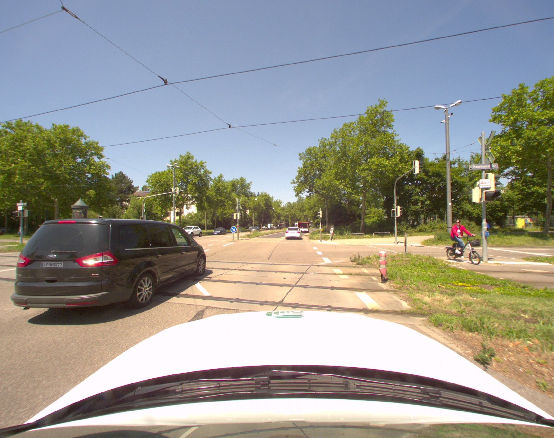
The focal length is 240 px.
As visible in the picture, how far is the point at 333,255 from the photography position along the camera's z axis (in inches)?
466

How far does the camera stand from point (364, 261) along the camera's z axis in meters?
9.17

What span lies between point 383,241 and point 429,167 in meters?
14.1

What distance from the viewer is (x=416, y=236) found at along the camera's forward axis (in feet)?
79.0

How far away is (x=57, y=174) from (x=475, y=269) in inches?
1678

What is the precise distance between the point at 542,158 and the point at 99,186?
2232 inches

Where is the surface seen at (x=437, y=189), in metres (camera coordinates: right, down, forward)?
(20.74, -3.75, 30.01)

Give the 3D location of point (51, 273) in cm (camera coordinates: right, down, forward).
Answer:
(-299, 72, 320)

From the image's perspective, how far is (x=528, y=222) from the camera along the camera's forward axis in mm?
26543

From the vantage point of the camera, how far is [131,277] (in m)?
4.38

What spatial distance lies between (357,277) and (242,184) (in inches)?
2675

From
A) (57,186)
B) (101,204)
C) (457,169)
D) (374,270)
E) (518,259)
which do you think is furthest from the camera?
(101,204)

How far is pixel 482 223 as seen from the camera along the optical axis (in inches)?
1089

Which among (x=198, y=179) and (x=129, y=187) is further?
(x=129, y=187)

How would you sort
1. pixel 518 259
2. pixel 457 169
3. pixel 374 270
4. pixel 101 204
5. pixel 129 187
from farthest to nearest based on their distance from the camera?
pixel 129 187
pixel 101 204
pixel 457 169
pixel 518 259
pixel 374 270

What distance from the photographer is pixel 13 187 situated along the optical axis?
33.5 meters

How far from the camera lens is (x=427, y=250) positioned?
1450 centimetres

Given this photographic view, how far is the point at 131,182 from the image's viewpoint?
68399 mm

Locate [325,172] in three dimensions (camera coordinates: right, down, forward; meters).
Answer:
(6.94, -6.53, 33.36)

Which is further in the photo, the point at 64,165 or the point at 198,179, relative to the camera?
the point at 198,179

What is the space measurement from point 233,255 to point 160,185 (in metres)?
31.1

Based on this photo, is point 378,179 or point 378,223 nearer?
point 378,179

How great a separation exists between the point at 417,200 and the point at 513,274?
942 inches
